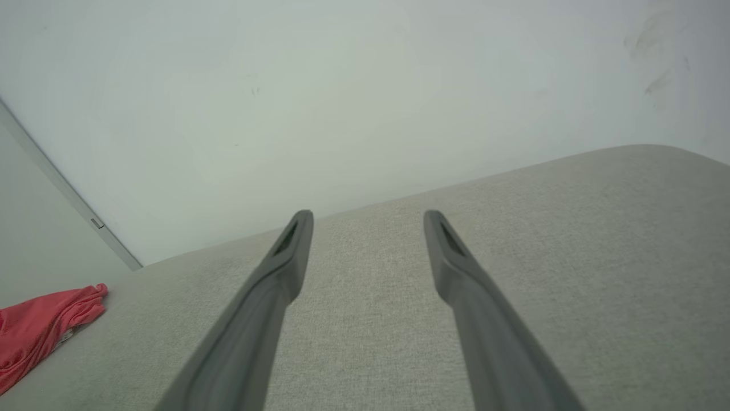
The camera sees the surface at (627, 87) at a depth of 0.499 m.
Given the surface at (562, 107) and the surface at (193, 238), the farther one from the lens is the surface at (193, 238).
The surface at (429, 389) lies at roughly 0.201 m from the camera.
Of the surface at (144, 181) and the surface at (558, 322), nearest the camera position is the surface at (558, 322).
